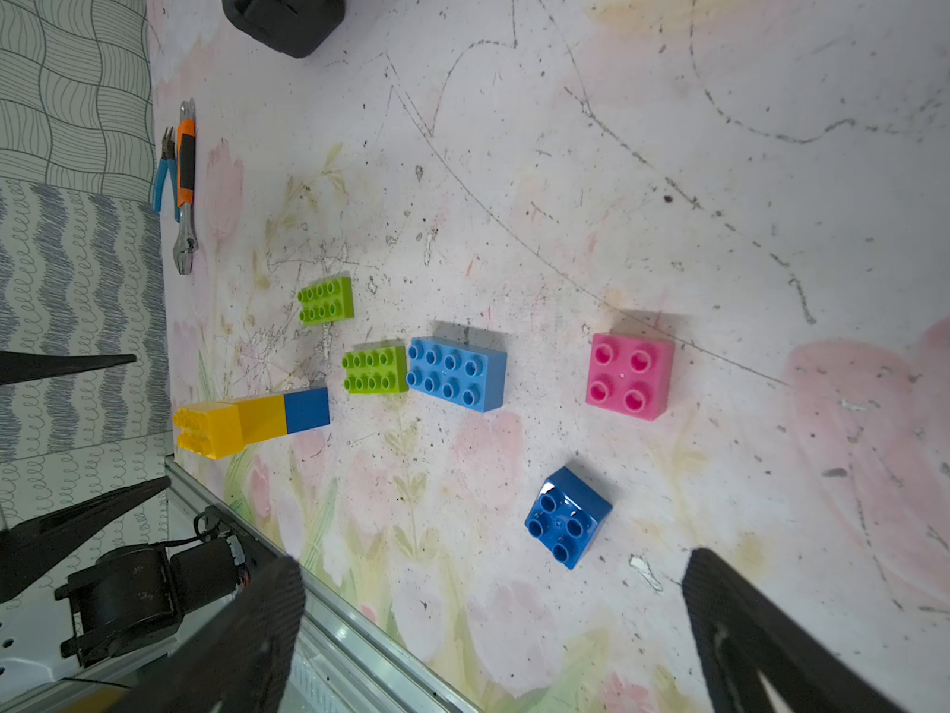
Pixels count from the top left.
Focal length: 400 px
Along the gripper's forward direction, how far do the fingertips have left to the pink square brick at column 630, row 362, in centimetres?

8.7 cm

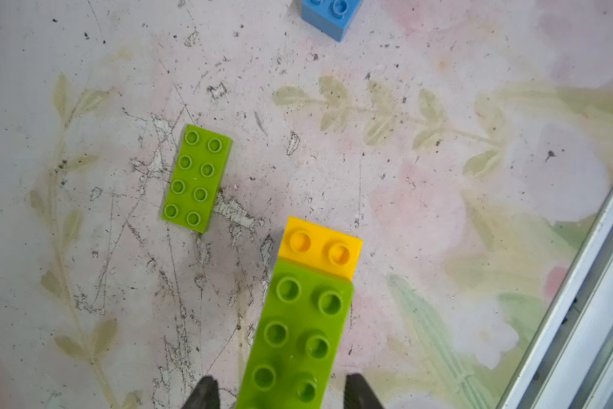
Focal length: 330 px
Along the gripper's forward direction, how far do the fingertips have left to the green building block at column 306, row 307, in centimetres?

2.6 cm

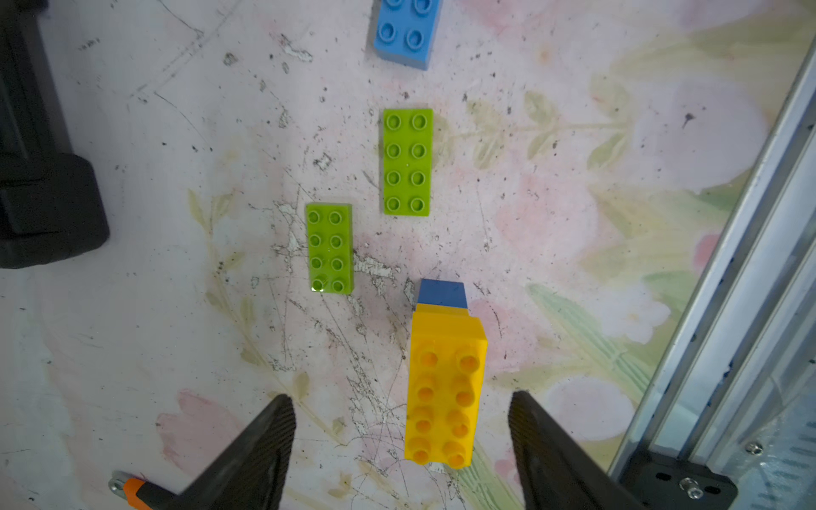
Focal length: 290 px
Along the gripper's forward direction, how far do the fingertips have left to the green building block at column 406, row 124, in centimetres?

13.4 cm

